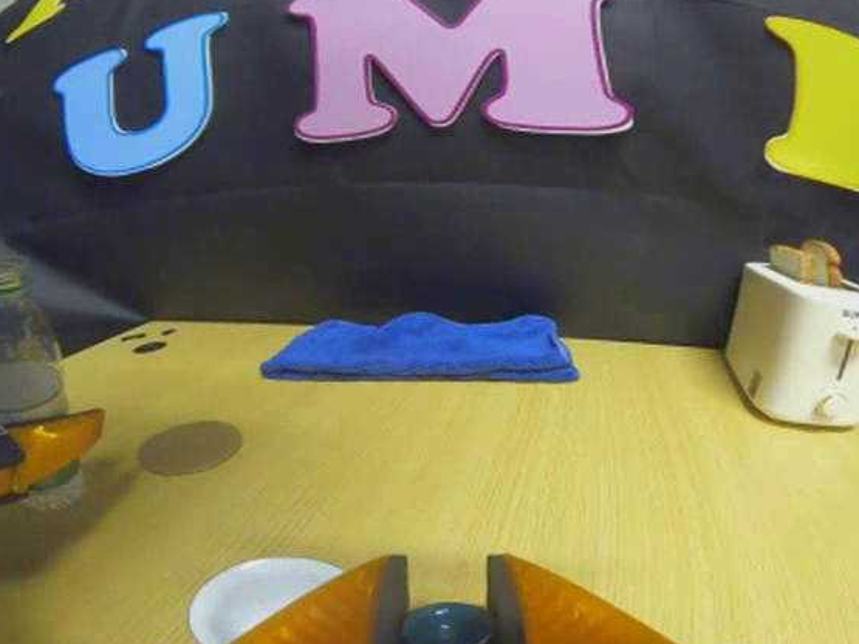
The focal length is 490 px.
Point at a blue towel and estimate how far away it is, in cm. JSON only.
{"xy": [431, 347], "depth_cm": 60.4}
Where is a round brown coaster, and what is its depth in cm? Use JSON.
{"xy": [189, 448], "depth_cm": 42.9}
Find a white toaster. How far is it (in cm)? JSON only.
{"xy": [808, 347], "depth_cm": 36.9}
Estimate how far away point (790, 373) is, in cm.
39.5
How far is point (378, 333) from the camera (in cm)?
65.7
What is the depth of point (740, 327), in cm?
53.3
